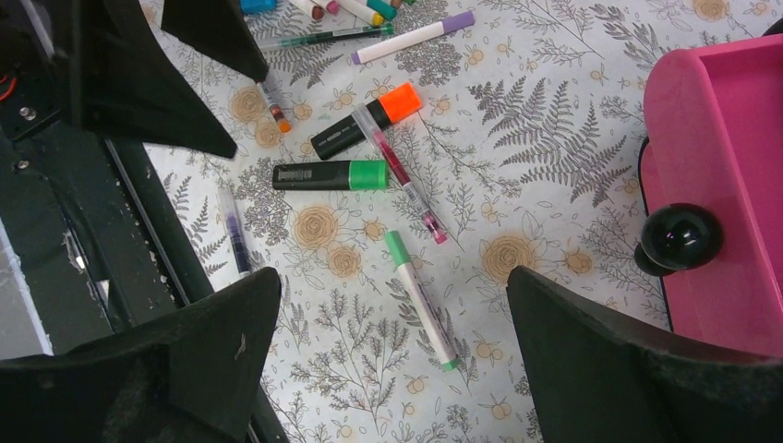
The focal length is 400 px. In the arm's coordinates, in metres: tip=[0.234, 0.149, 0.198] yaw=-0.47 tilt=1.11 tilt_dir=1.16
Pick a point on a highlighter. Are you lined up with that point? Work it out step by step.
Highlighter: at (360, 174)
Spot straight below the gripper: (422, 300)
Error right in the image ~ -0.050 m
Error up in the image ~ 0.108 m
Image right, in the arm's axes = (cos(yaw), sin(yaw)) = (cos(-0.47), sin(-0.47)) = (0.892, -0.453)
Image up, in the arm's axes = (-sin(yaw), cos(yaw)) = (0.453, 0.892)
Move = error right * image right + error up * image up = -0.050 * (0.892, -0.453) + 0.108 * (0.453, 0.892) = (0.004, 0.119) m
New position = tip + move = (0.234, 0.149) + (0.004, 0.119) = (0.238, 0.268) m
Distance to move = sqrt(0.004**2 + 0.119**2) = 0.119 m
Lined up (within 0.02 m)? 0.119 >= 0.02, so no
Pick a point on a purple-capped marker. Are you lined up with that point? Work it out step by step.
Purple-capped marker: at (458, 22)
Spot straight below the gripper: (422, 300)
Error right in the image ~ 0.041 m
Error up in the image ~ 0.262 m
Image right, in the arm's axes = (cos(yaw), sin(yaw)) = (cos(-0.47), sin(-0.47)) = (0.892, -0.453)
Image up, in the arm's axes = (-sin(yaw), cos(yaw)) = (0.453, 0.892)
Move = error right * image right + error up * image up = 0.041 * (0.892, -0.453) + 0.262 * (0.453, 0.892) = (0.155, 0.215) m
New position = tip + move = (0.234, 0.149) + (0.155, 0.215) = (0.389, 0.364) m
Distance to move = sqrt(0.155**2 + 0.215**2) = 0.265 m
Lined up (within 0.02 m)? 0.265 >= 0.02, so no
